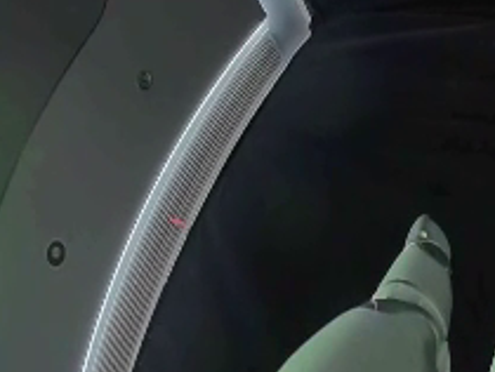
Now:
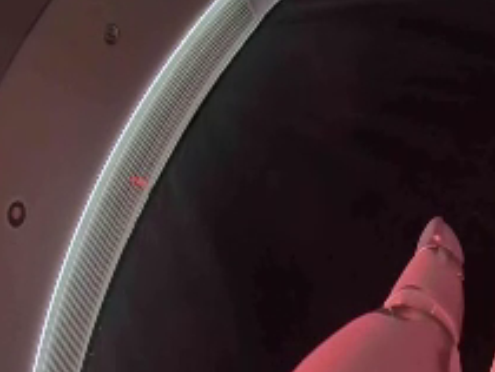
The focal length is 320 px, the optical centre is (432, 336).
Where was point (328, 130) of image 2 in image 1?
[364, 168]
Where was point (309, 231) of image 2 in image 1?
[350, 271]
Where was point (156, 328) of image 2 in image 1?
[196, 366]
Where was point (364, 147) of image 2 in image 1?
[401, 184]
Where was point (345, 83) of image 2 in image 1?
[377, 121]
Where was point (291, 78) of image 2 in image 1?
[322, 118]
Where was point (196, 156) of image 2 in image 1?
[232, 197]
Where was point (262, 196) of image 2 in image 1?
[301, 236]
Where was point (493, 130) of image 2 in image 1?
out of view
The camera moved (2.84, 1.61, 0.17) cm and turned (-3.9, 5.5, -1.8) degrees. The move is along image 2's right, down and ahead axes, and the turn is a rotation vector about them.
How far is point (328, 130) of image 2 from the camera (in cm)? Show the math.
In image 1: (364, 168)
Lens distortion: too large to triangulate
Depth: about 75.9 cm
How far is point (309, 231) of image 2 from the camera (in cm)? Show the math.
In image 1: (350, 271)
Lens distortion: too large to triangulate
Depth: about 68.7 cm
